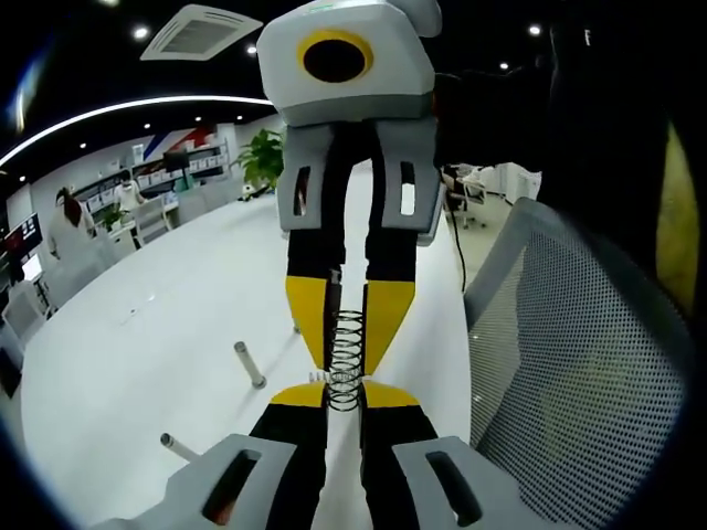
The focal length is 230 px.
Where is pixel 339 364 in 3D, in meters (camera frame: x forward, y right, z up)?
(0.106, -0.004, -0.044)

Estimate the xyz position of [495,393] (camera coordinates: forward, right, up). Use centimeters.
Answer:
(17.8, 14.7, -12.0)

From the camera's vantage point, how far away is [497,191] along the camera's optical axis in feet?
12.124

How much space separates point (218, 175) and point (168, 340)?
256.16 inches

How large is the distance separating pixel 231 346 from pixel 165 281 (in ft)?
1.163

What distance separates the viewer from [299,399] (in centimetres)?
8.5

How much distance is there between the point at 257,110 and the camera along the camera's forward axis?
16.264ft

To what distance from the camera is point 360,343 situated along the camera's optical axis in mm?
106

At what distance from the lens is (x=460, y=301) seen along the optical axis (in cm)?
30.4

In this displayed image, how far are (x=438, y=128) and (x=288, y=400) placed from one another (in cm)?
14.5

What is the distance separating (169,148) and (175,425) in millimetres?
6285

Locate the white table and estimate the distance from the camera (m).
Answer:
(167,331), 0.282 m

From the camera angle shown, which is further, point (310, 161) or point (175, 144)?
point (175, 144)

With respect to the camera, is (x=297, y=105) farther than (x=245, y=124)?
No

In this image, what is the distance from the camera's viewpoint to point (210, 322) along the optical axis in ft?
0.994

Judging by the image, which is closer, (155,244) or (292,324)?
(292,324)

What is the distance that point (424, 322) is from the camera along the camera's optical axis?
0.909 ft

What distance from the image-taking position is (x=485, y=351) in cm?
23.3
